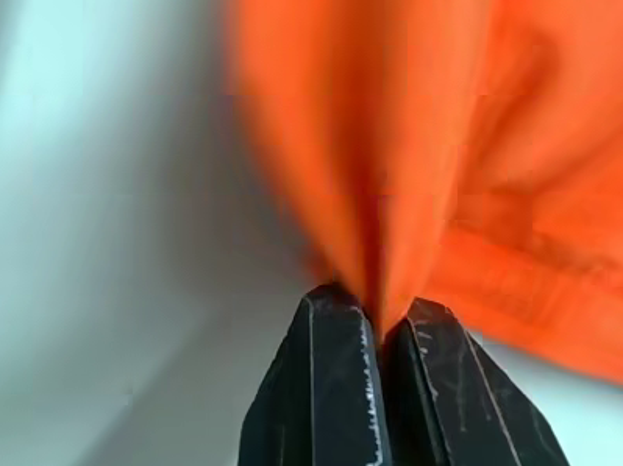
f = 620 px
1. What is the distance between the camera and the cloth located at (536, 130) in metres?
0.110 m from the camera.
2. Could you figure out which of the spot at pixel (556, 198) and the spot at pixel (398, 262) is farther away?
The spot at pixel (556, 198) is the more distant one.
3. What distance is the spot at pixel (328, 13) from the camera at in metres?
About 0.085 m from the camera.
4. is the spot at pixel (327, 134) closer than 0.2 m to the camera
Yes.
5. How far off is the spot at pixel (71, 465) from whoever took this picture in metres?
Roughly 0.105 m.
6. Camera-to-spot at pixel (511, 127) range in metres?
Around 0.108 m.
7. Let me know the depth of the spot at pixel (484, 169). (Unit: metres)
Roughly 0.109 m.
